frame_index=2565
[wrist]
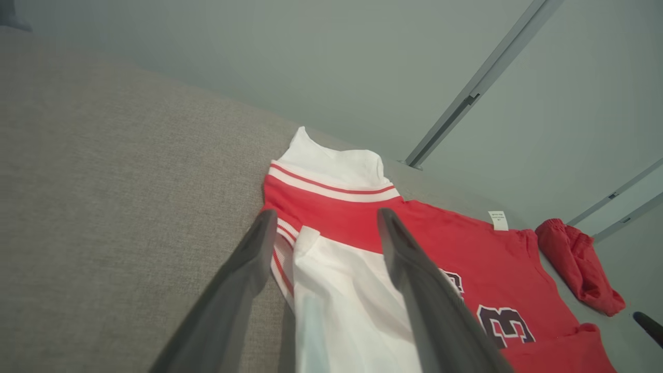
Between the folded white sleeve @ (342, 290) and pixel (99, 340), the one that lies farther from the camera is the folded white sleeve @ (342, 290).
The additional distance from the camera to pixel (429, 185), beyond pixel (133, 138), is 21 centimetres.
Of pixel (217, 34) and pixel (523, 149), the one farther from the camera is pixel (523, 149).
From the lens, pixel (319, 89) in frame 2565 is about 60 centimetres away.
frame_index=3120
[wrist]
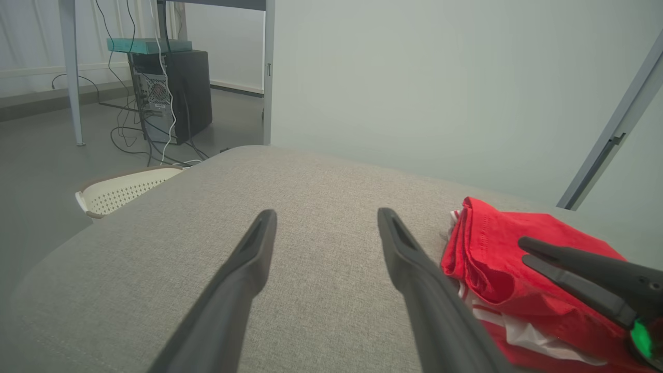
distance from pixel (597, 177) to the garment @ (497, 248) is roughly 76 centimetres
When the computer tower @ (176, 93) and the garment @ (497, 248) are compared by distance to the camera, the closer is the garment.
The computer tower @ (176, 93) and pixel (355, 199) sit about 126 centimetres from each other.
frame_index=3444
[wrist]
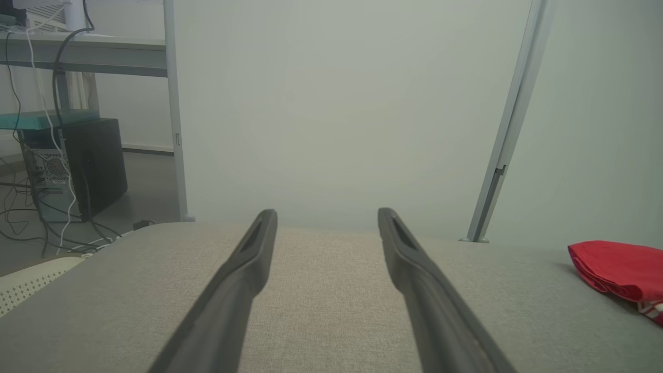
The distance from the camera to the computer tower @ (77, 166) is 102 centimetres.
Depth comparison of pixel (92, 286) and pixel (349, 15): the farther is pixel (349, 15).
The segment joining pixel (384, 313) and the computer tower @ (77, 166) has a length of 136 centimetres.
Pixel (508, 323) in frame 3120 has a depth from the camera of 21 centimetres.
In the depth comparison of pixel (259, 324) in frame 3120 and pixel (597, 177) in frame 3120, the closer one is pixel (259, 324) in frame 3120.
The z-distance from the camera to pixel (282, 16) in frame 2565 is 49 centimetres.
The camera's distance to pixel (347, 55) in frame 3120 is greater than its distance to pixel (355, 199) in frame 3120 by 32 centimetres.
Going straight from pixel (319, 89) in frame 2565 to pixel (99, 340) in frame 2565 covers 60 centimetres.
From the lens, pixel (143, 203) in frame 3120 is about 34 centimetres away.
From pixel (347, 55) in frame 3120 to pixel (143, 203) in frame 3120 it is 63 centimetres.
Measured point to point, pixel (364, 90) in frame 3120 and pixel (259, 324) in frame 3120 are 69 centimetres apart.
